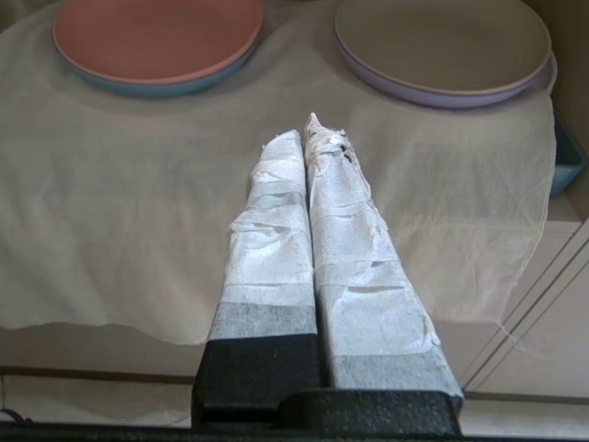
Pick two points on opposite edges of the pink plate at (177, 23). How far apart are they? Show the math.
Real size: about 19.3 cm
Opposite edges: (55, 23), (260, 23)
Size in the image = 260 - 55 = 205 px
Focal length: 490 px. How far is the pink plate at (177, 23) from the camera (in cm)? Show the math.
Depth = focal length * real size / size in the image = 490 * 19.3 / 205 = 46.1 cm
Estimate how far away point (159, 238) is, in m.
0.447
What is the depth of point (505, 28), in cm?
47.7
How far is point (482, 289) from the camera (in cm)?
48.7
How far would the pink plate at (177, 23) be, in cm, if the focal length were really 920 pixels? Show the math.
Depth = focal length * real size / size in the image = 920 * 19.3 / 205 = 86.6 cm
